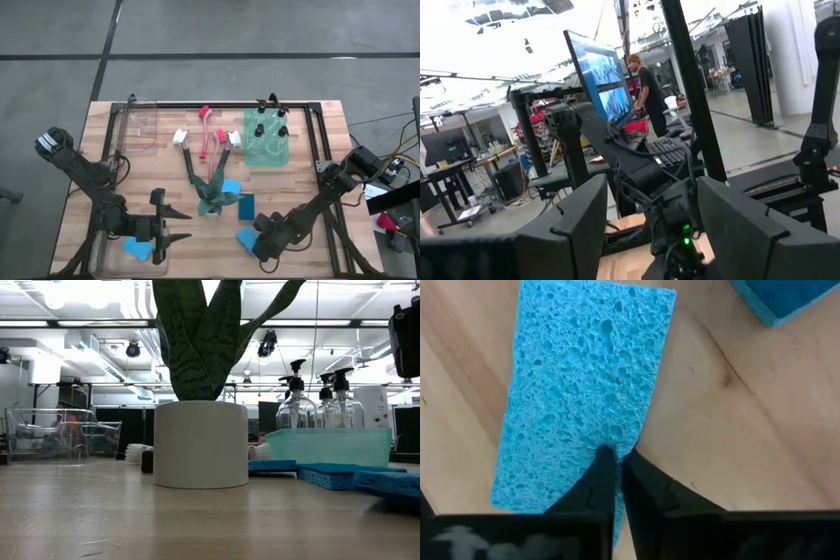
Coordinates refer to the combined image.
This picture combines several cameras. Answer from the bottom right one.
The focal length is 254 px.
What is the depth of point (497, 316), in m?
0.129
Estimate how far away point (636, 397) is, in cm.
10.0
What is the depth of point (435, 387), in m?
0.150
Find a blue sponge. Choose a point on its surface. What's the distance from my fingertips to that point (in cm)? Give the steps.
Where the fingertips would meet: pixel (624, 461), depth ≈ 10.9 cm
Blue sponge: pixel (577, 381), depth ≈ 10.2 cm
Ahead = object depth - fingertip depth = 10.2 - 10.9 = -0.7 cm
Right of the fingertips ≈ -1.9 cm
Down from the fingertips ≈ -3.4 cm
Distance = sqrt(ahead^2 + right^2 + down^2) = sqrt((-0.7)^2 + (-1.9)^2 + (-3.4)^2) = 4.0 cm
